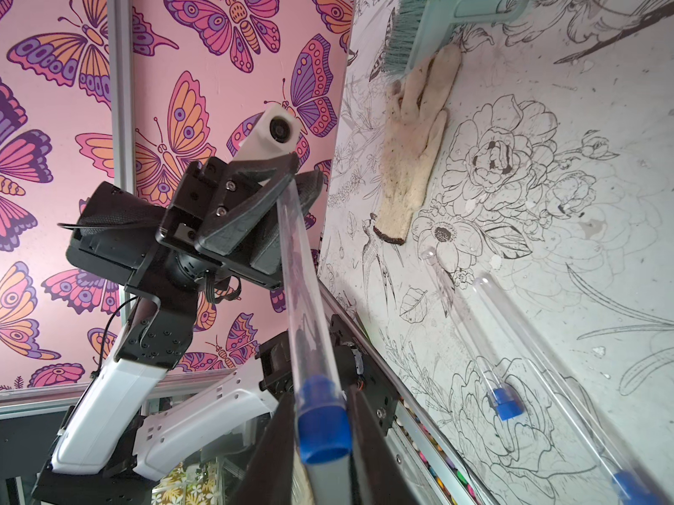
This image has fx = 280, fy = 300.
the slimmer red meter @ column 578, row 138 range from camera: slimmer red meter not visible
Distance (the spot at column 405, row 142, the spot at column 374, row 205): 0.112 metres
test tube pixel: column 294, row 284
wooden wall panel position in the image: not in this picture
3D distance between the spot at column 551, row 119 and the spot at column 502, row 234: 0.088 metres
